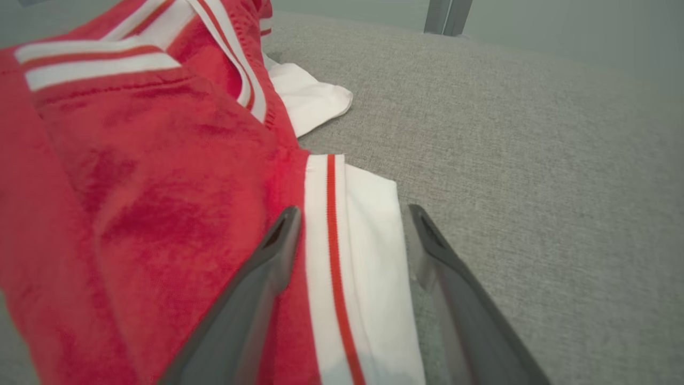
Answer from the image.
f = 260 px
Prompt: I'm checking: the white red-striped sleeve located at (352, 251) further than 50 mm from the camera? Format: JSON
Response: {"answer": true}

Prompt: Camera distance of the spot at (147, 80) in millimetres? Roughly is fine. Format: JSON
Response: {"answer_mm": 97}

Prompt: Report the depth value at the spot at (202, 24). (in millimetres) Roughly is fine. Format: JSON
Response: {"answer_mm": 141}

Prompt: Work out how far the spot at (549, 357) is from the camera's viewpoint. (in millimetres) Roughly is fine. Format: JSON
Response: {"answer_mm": 96}

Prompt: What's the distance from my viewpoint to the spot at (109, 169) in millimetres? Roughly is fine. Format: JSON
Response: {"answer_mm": 91}

